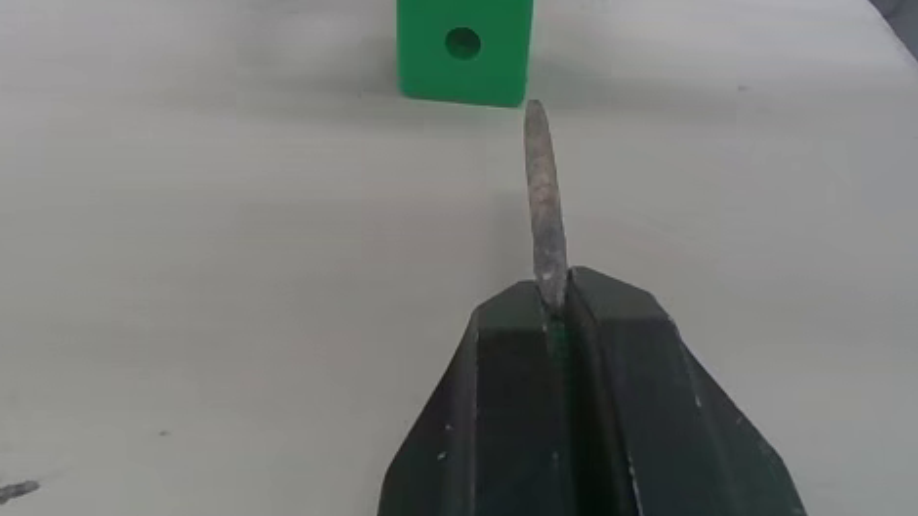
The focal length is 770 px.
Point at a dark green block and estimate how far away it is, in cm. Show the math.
Pixel: (467, 16)
Endpoints: (397, 12), (531, 23)
Apparent size = sqrt((531 - 397)^2 + (23 - 12)^2) = 134 px
Real size: about 2.8 cm
Depth = focal length * real size / apparent size = 770 * 2.8 / 134 = 16.1 cm
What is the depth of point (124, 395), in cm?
10.7
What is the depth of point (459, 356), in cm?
7.8
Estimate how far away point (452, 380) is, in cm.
7.6
